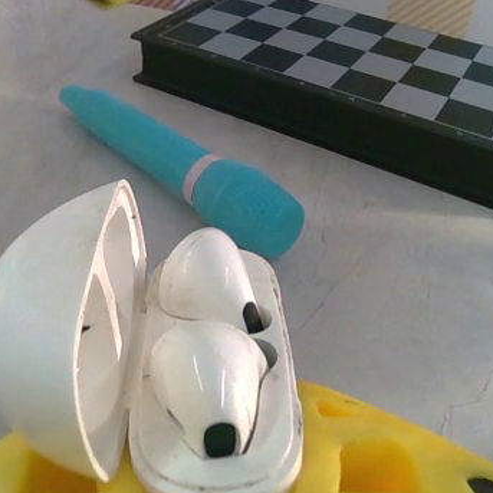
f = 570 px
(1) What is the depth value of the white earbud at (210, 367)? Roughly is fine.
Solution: The distance between the camera and the white earbud at (210, 367) comes out to 6cm.
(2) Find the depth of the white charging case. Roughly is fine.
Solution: The estimated depth of the white charging case from the camera is 6cm.
